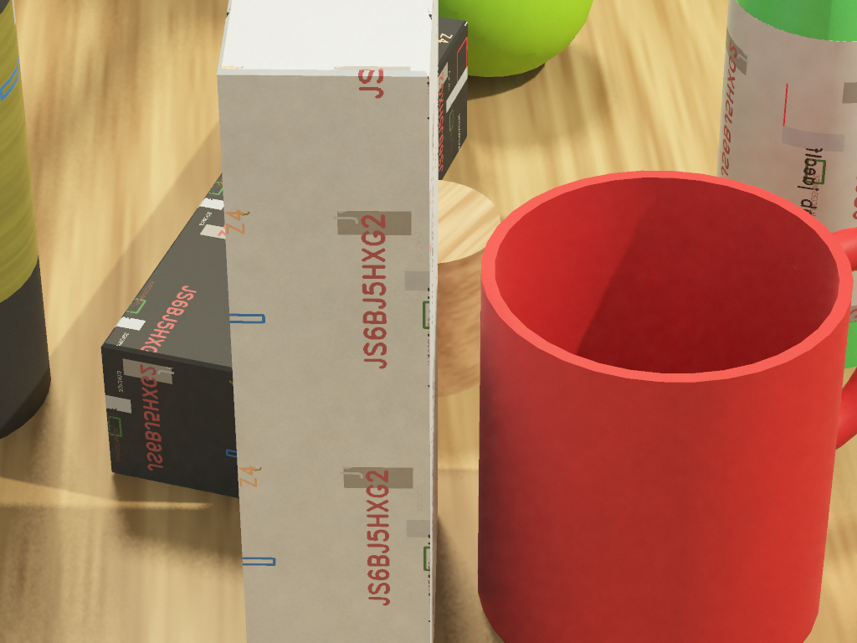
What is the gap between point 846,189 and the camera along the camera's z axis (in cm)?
70.0

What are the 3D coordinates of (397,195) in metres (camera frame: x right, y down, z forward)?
(-0.006, -0.024, 0.529)

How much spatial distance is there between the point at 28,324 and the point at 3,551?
0.202 feet

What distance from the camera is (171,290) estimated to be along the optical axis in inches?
27.28

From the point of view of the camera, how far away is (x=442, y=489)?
2.274 feet

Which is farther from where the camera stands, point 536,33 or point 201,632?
point 536,33

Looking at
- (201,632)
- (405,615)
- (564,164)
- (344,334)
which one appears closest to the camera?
(344,334)

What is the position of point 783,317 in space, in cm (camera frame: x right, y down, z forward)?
(8.2, -0.1, 64.7)

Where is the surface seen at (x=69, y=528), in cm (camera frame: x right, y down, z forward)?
(-8.7, 5.0, 68.1)

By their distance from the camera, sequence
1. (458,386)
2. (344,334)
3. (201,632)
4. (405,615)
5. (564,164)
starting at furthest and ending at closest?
(564,164)
(458,386)
(201,632)
(405,615)
(344,334)

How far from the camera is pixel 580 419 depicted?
0.59 metres

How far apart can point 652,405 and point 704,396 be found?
0.01 metres

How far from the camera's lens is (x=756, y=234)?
2.106ft

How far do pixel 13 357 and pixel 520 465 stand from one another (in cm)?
15.4

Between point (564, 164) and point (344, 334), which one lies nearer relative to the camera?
point (344, 334)

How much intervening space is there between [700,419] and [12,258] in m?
0.19

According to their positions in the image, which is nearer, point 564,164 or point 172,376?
point 172,376

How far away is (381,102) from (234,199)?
0.04 metres

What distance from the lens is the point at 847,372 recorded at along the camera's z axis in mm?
732

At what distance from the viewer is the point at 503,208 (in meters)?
0.80

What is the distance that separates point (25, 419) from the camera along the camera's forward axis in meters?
0.71

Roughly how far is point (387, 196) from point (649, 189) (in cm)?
12.9

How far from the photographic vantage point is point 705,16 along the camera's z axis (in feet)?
2.90
